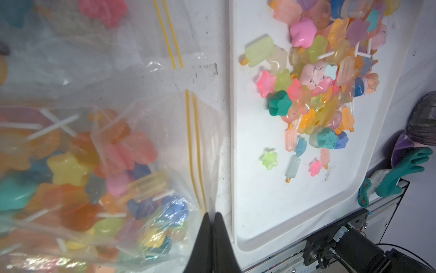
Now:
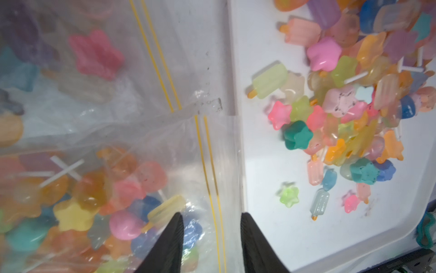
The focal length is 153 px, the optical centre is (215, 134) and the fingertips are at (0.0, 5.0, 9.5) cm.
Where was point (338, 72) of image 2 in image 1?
[313, 49]
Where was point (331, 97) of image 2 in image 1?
[307, 71]
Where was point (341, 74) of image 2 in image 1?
[316, 51]
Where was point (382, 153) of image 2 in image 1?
[340, 125]
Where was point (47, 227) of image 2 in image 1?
[36, 184]
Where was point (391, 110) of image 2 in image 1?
[348, 87]
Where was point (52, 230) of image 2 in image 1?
[42, 186]
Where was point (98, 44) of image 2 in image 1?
out of view
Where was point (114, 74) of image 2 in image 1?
[117, 21]
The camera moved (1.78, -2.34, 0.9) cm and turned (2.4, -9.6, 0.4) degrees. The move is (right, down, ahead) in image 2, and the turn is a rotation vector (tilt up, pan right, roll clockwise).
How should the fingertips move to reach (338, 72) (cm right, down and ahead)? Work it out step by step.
Match in image 1: (313, 49)
Lens distortion: small
Without the rotation = (313, 49) rotated by (-2.4, 9.6, -0.4) degrees = (350, 46)
Shift in y = 46 − 72 = -26 px
Pixels from centre = 46 − 134 = -88 px
Depth = (focal length × move down − pixels from centre × move ahead) ÷ shift = (153 × (-2.34) − (-88) × 0.9) ÷ (-26) = (-358.02 − (-79.2)) ÷ (-26) = -278.82 ÷ (-26) = 10.7 cm
Right of the camera ≈ 8.6 cm
Down from the camera ≈ -4.1 cm
From the fingertips = (right, down, depth) − fingertips = (8.6, -4.1, 10.7) − (0.0, 5.0, 9.5) = (8.6, -9.1, 1.2) cm
Would the fingertips close on that exact spot? no
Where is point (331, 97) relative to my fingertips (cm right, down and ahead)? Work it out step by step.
Match in image 1: (307, 71)
Lens distortion: small
Without the rotation = (307, 71) rotated by (-2.4, 9.6, -0.4) degrees = (344, 70)
Shift in y = 70 − 97 = -27 px
Pixels from centre = 70 − 134 = -64 px
Depth = (focal length × move down − pixels from centre × move ahead) ÷ shift = (153 × (-2.34) − (-64) × 0.9) ÷ (-27) = (-358.02 − (-57.6)) ÷ (-27) = -300.42 ÷ (-27) = 11.1 cm
Right of the camera ≈ 8.5 cm
Down from the camera ≈ -2.5 cm
From the fingertips = (right, down, depth) − fingertips = (8.5, -2.5, 11.1) − (0.0, 5.0, 9.5) = (8.5, -7.5, 1.6) cm
Would the fingertips close on that exact spot? no
